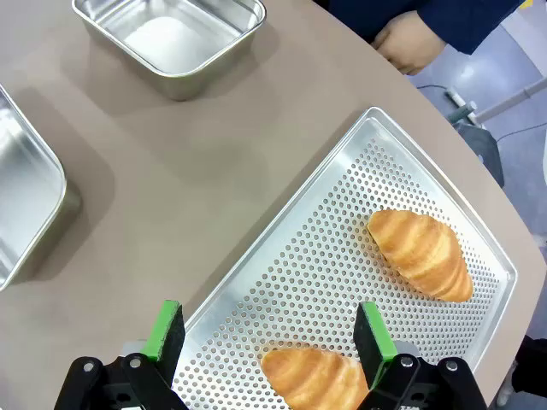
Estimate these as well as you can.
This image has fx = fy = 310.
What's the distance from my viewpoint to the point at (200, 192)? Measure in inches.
10.3 in
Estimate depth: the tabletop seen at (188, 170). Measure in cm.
26.3 cm
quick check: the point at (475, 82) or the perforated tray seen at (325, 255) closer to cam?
the perforated tray seen at (325, 255)
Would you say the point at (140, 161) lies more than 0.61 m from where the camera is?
no
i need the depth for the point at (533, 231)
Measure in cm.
153.8 cm
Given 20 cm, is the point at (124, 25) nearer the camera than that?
no
